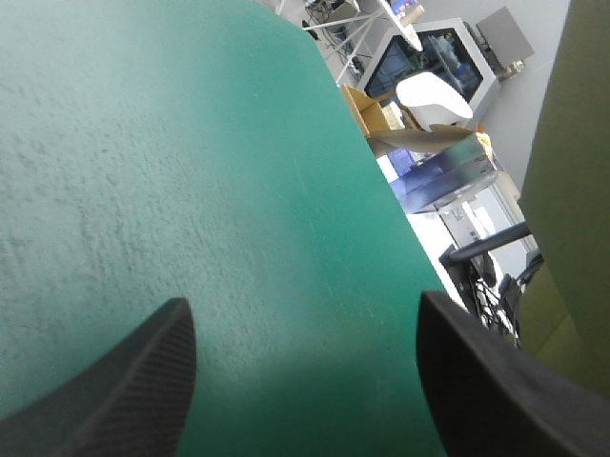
**Question:** The surface at (223, 209) — depth?
**Answer:** 42 centimeters

**Question:** Out of the surface at (497, 64) and the surface at (54, 267), which one is the farther away?
**Answer:** the surface at (497, 64)

**Question:** Is the surface at (457, 320) further back in the scene than the surface at (339, 16)?
**Answer:** no

**Question:** Say the depth of the surface at (539, 26).
**Answer:** 407 centimeters

**Question:** Tell me the distance from the camera to the surface at (510, 119).
**Answer:** 422 centimeters

**Question:** Estimate how far the surface at (510, 119) lies from the surface at (54, 267) in the physical scene.
**Answer:** 450 centimeters

**Question:** how far away is the surface at (339, 16) from the surface at (457, 320)
**Answer:** 386 centimeters

